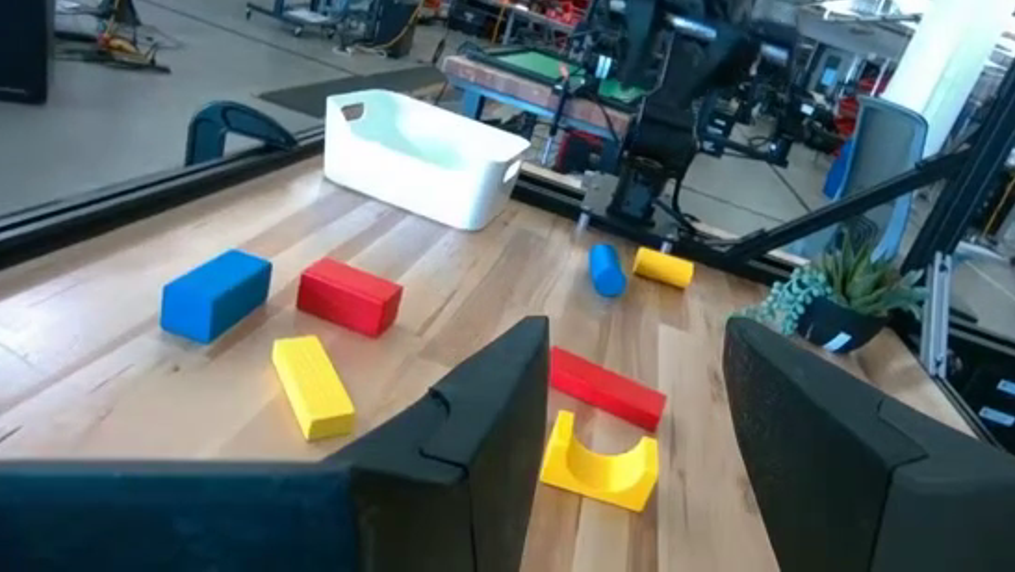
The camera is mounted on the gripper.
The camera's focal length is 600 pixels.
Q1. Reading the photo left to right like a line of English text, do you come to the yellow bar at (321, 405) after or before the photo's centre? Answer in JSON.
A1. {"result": "before"}

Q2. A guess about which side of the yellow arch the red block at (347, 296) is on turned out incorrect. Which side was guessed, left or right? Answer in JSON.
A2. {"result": "right"}

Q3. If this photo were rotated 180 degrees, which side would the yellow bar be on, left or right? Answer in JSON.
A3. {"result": "right"}

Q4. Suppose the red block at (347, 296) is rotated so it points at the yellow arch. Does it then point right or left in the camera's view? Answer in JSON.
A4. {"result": "right"}

